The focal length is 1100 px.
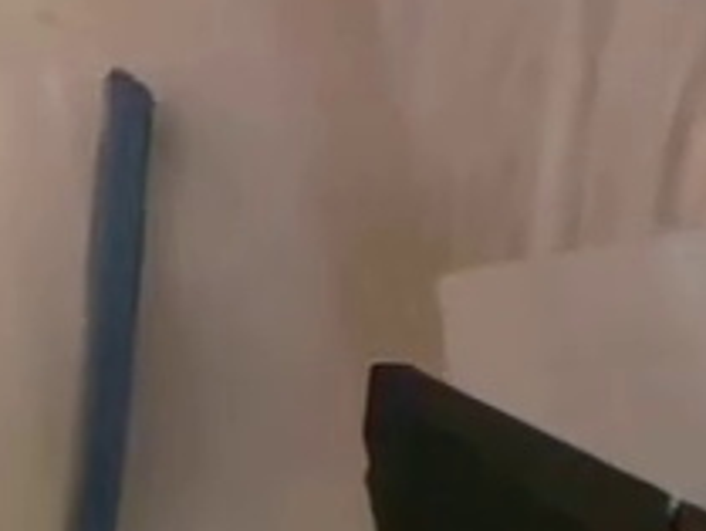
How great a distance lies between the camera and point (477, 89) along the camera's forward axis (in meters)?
0.171

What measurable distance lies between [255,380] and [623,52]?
72 millimetres

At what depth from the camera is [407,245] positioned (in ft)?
0.562

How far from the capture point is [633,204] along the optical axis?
171 mm

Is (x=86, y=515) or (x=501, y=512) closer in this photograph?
(x=501, y=512)

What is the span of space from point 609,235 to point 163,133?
0.220ft

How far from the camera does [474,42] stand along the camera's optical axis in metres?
0.171

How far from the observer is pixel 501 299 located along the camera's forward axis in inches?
6.75

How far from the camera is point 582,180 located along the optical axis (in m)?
0.171

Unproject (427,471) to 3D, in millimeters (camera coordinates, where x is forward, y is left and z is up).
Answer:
(96, -6, -17)

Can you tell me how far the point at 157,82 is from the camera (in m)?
0.171

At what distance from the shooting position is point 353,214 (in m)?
0.171

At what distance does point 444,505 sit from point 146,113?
0.096m

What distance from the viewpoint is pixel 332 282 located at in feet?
0.562

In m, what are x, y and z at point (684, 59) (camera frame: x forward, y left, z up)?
(0.171, -0.045, 0.030)

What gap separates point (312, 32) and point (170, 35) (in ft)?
0.072

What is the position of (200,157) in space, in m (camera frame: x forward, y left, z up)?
(0.171, 0.024, 0.017)

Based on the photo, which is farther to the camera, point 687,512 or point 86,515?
point 86,515

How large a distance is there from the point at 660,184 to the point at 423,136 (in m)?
0.033

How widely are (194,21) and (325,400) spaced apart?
62 mm

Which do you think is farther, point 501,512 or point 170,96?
point 170,96
